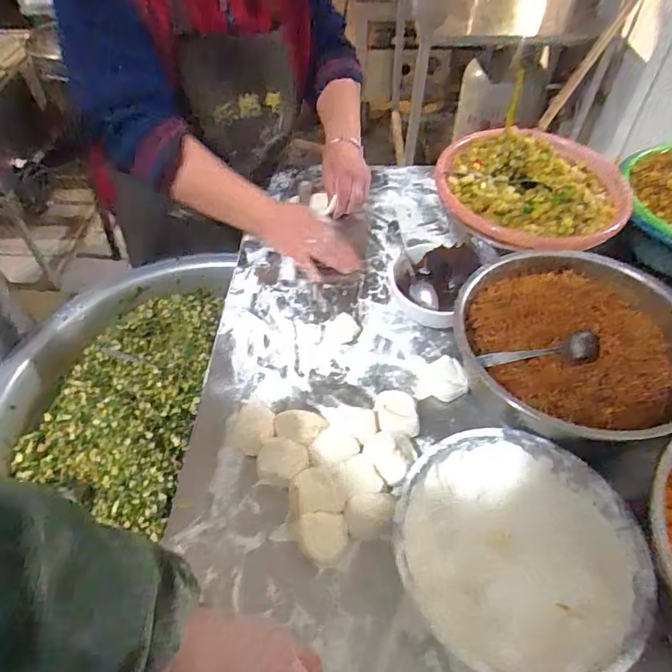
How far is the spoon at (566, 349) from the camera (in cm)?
58.0
